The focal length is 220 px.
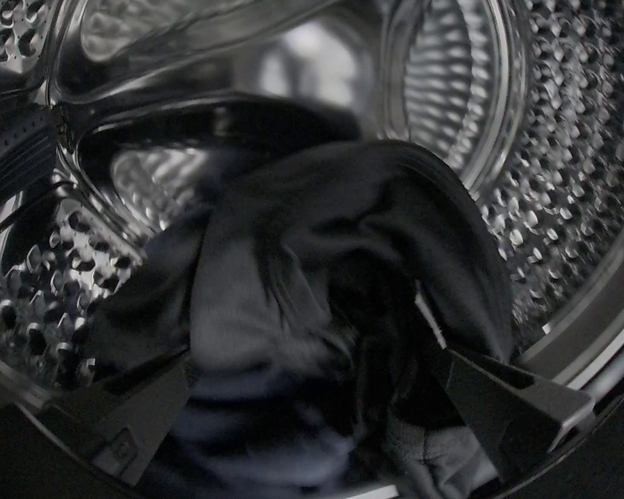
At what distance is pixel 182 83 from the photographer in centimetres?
11.6

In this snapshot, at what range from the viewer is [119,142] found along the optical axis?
146mm

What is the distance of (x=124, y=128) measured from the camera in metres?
0.14

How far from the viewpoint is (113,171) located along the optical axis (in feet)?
0.53

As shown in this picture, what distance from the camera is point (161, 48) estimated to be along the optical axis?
9.9cm

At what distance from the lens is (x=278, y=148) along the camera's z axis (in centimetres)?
16.4

